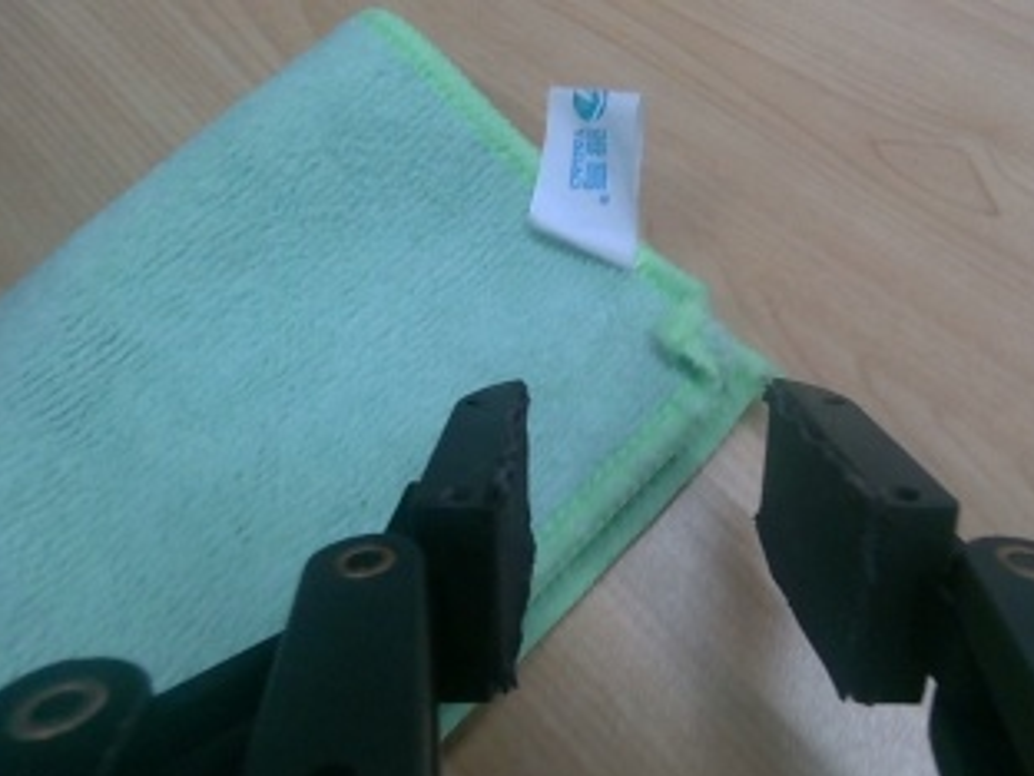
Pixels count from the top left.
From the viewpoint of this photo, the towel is 13 centimeters away.
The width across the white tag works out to 2 centimeters.
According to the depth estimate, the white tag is 14 centimeters from the camera.
